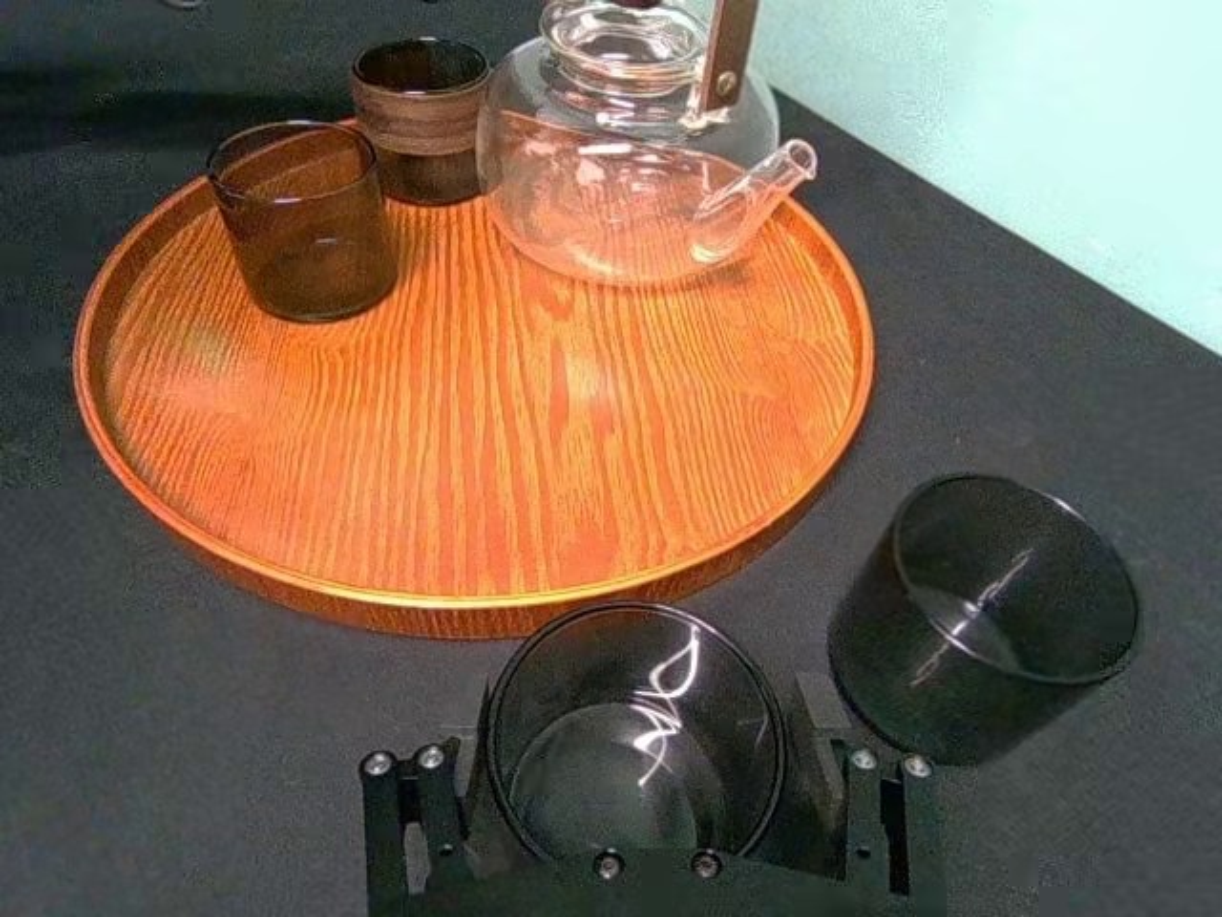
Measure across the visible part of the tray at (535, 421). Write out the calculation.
Real span ≈ 28.7 cm
Opposite edges: (79, 394), (860, 419)
Span in the image = √((860 − 79)² + (419 − 394)²) = 781 px
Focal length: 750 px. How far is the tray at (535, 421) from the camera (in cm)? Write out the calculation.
Depth = focal length × real span / span in the image = 750 × 28.7 / 781 = 27.6 cm
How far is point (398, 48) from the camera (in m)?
0.385
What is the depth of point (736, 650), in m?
0.185
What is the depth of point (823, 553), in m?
0.265
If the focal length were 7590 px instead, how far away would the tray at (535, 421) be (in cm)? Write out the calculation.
Depth = focal length × real span / span in the image = 7590 × 28.7 / 781 = 278.9 cm
